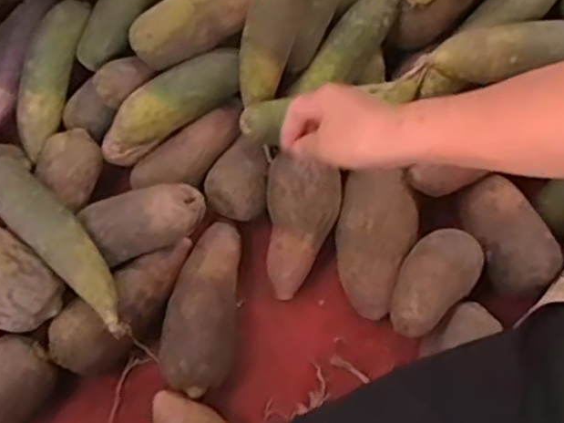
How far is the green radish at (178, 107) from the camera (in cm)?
72.8
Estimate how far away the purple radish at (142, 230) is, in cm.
69.1
